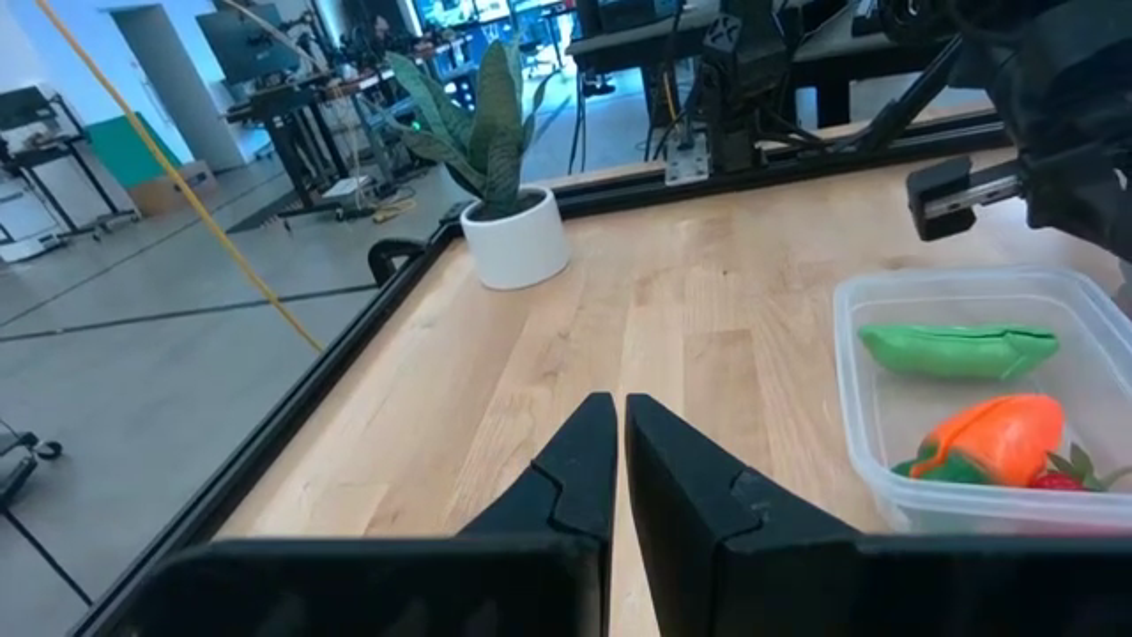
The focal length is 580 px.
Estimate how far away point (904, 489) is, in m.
0.223
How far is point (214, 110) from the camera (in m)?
5.061
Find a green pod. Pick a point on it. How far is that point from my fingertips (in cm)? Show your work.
Where the fingertips would meet: pixel (623, 424), depth ~ 11.0 cm
Green pod: pixel (993, 353), depth ~ 30.4 cm
Forward = object depth - fingertip depth = 30.4 - 11.0 = 19.4 cm
Right of the fingertips ~ 21.7 cm
Down from the fingertips ~ -0.3 cm
Distance = sqrt(forward**2 + right**2 + down**2) = sqrt(19.4**2 + 21.7**2 + (-0.3)**2) = 29.1 cm
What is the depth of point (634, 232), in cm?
61.3
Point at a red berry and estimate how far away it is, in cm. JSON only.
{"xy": [1055, 480], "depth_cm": 22.5}
